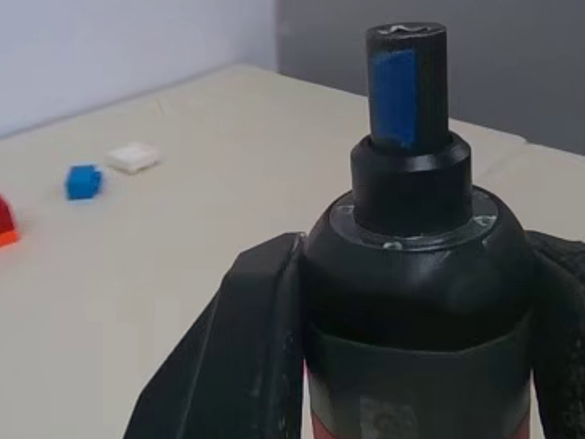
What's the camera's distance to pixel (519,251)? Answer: 8.2 cm.
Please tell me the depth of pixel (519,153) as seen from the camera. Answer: 55.7 cm.
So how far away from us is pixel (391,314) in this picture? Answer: 7.8 cm.
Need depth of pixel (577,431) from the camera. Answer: 7.2 cm.
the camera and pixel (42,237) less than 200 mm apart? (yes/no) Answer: No.
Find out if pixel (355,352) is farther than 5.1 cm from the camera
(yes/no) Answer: Yes.
